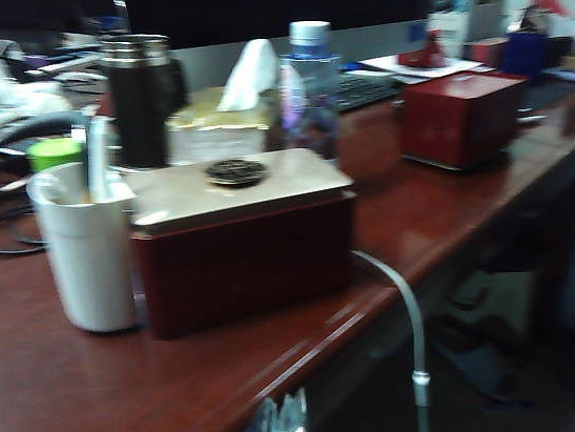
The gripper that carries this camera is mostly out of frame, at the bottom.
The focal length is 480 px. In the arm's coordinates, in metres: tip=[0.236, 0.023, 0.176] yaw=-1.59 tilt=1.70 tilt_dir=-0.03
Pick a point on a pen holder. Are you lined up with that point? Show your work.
Pen holder: at (85, 251)
Spot straight below the gripper: below the picture
Offset right in the picture ~ -0.147 m
Offset up in the picture ~ 0.194 m
Picture right, in the arm's axes = (cos(yaw), sin(yaw)) = (cos(-1.59), sin(-1.59)) = (-0.019, -1.000)
Picture up, in the arm's axes = (-sin(yaw), cos(yaw)) = (1.000, -0.019)
Move = offset right * picture right + offset up * picture up = -0.147 * (-0.019, -1.000) + 0.194 * (1.000, -0.019) = (0.197, 0.143) m
Goal = tip + move = (0.236, 0.023) + (0.197, 0.143) = (0.433, 0.166) m
Distance to move = sqrt(0.197**2 + 0.143**2) = 0.243 m
Lined up (within 0.02 m)? 0.243 >= 0.02, so no
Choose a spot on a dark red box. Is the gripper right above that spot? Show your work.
Dark red box: at (243, 251)
Spot straight below the gripper: below the picture
Offset right in the picture ~ -0.051 m
Offset up in the picture ~ 0.215 m
Picture right, in the arm's axes = (cos(yaw), sin(yaw)) = (cos(-1.59), sin(-1.59)) = (-0.019, -1.000)
Picture up, in the arm's axes = (-sin(yaw), cos(yaw)) = (1.000, -0.019)
Move = offset right * picture right + offset up * picture up = -0.051 * (-0.019, -1.000) + 0.215 * (1.000, -0.019) = (0.216, 0.047) m
Goal = tip + move = (0.236, 0.023) + (0.216, 0.047) = (0.452, 0.070) m
Distance to move = sqrt(0.216**2 + 0.047**2) = 0.221 m
Lined up (within 0.02 m)? 0.221 >= 0.02, so no
